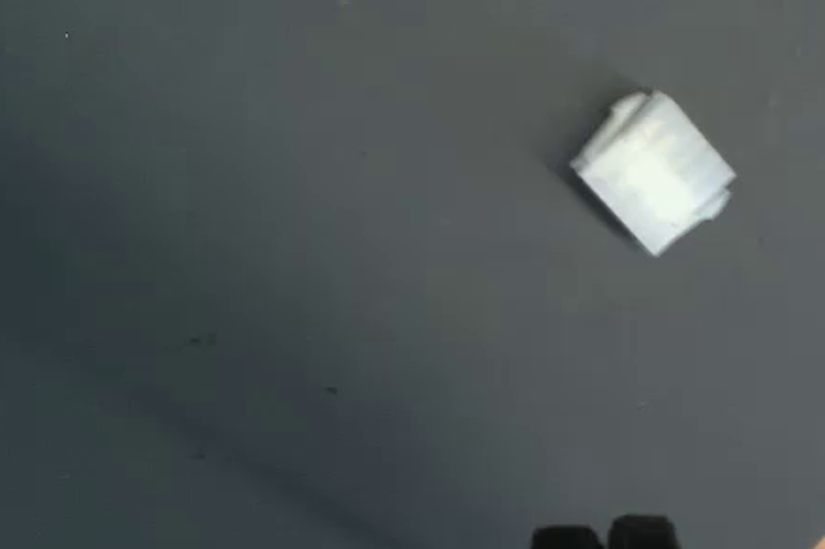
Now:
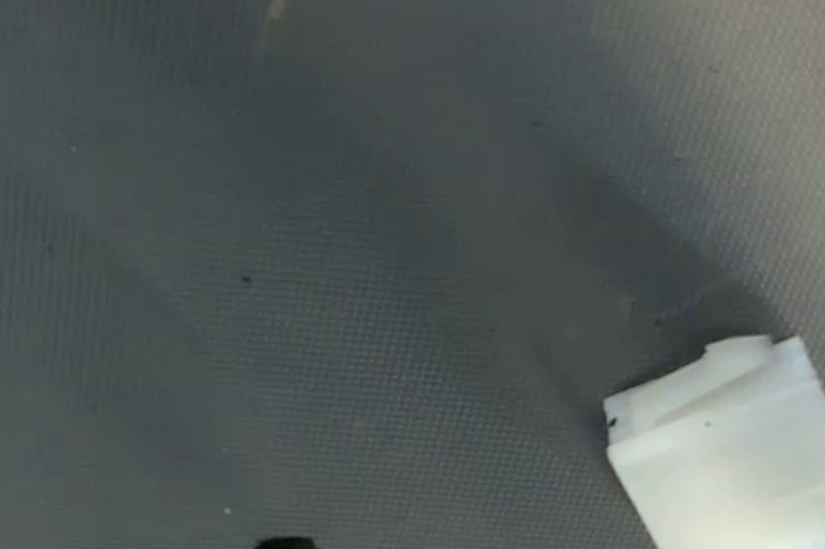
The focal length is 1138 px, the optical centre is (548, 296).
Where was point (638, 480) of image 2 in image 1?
[601, 187]
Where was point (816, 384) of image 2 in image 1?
[674, 104]
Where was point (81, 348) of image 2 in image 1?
[280, 224]
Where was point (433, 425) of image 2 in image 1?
[482, 212]
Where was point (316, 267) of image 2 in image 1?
[394, 135]
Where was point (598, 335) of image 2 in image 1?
[555, 128]
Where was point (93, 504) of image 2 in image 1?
[307, 324]
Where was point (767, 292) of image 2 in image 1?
[635, 73]
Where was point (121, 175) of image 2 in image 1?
[281, 112]
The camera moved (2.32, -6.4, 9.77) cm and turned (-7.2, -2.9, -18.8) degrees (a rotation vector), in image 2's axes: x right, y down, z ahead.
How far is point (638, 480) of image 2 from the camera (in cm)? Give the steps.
Match in image 1: (601, 187)
Lens distortion: small
Corrected for the turn = (601, 187) rotated by (7.2, 2.9, 18.8) degrees = (716, 75)
Parallax in y = 75 - 480 = -405 px
Pixels from centre = 75 - 296 = -221 px
Depth = (focal length * move down - pixels from centre * move ahead) / parallax = (1138 * (-6.4) - (-221) * 9.77) / (-405) = (-7283.2 - (-2159.17)) / (-405) = -5124.03 / (-405) = 12.7 cm
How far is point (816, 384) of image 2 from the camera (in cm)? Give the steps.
Match in image 1: (674, 104)
Lens distortion: small
Corrected for the turn = (674, 104) rotated by (7.2, 2.9, 18.8) degrees = (817, 16)
Parallax in y = 16 - 384 = -368 px
Pixels from centre = 16 - 296 = -280 px
Depth = (focal length * move down - pixels from centre * move ahead) / parallax = (1138 * (-6.4) - (-280) * 9.77) / (-368) = (-7283.2 - (-2735.6)) / (-368) = -4547.6 / (-368) = 12.4 cm
